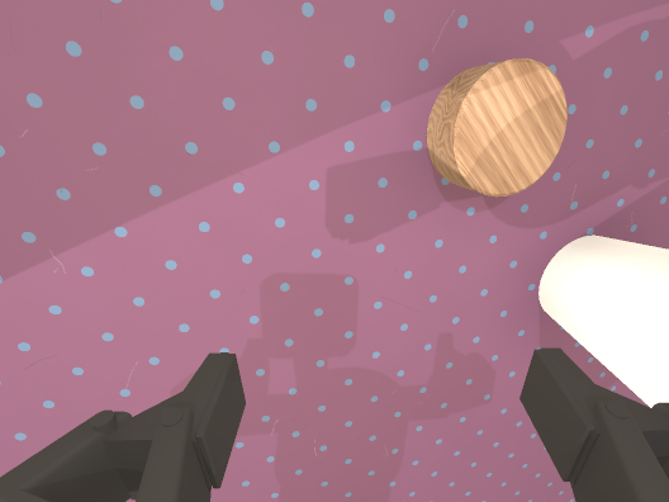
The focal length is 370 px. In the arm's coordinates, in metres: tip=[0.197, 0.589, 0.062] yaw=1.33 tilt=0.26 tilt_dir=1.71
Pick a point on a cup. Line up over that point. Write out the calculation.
Cup: pixel (636, 313)
Going straight down, the gripper lands at: (333, 278)
Gap right in the picture ≈ 0.114 m
Gap up in the picture ≈ -0.004 m
Picture right, in the arm's axes = (cos(yaw), sin(yaw)) = (cos(1.33), sin(1.33)) = (0.238, 0.971)
Picture up, in the arm's axes = (-sin(yaw), cos(yaw)) = (-0.971, 0.238)
Move = gap right × picture right + gap up × picture up = 0.114 × (0.238, 0.971) + (-0.004) × (-0.971, 0.238) = (0.031, 0.110) m
Goal = tip + move = (0.197, 0.589) + (0.031, 0.110) = (0.228, 0.699) m
Length of the move = √(0.031² + 0.110²) = 0.114 m
Already lined up (within 0.02 m)? 0.114 ≥ 0.02, so no
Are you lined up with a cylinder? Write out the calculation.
Cylinder: pixel (498, 126)
Going straight down, the gripper lands at: (333, 278)
Gap right in the picture ≈ 0.059 m
Gap up in the picture ≈ 0.067 m
Picture right, in the arm's axes = (cos(yaw), sin(yaw)) = (cos(1.33), sin(1.33)) = (0.238, 0.971)
Picture up, in the arm's axes = (-sin(yaw), cos(yaw)) = (-0.971, 0.238)
Move = gap right × picture right + gap up × picture up = 0.059 × (0.238, 0.971) + 0.067 × (-0.971, 0.238) = (-0.051, 0.073) m
Goal = tip + move = (0.197, 0.589) + (-0.051, 0.073) = (0.146, 0.662) m
Length of the move = √((-0.051)² + 0.073²) = 0.089 m
Lined up (within 0.02 m)? 0.089 ≥ 0.02, so no
